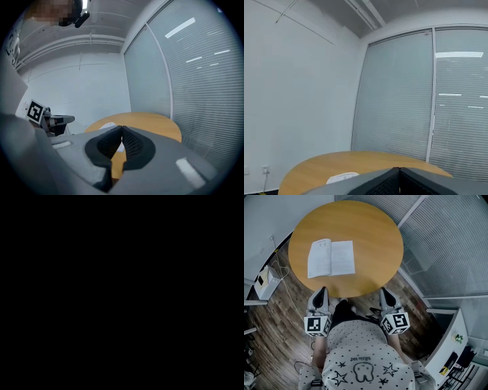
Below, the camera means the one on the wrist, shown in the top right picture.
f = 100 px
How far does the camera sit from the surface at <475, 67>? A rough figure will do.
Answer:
About 652 mm from the camera.
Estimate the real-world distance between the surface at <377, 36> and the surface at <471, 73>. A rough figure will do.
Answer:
approx 1627 mm
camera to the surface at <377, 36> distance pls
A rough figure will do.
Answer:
Looks like 1784 mm.
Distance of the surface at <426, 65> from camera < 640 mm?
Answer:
No.
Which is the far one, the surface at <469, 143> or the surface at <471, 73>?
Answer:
It's the surface at <471, 73>.
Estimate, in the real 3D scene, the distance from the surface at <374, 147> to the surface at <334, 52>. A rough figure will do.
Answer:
Straight line: 1548 mm.
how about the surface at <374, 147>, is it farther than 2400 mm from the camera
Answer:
No.
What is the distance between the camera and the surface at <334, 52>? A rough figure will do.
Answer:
I'd estimate 1661 mm.
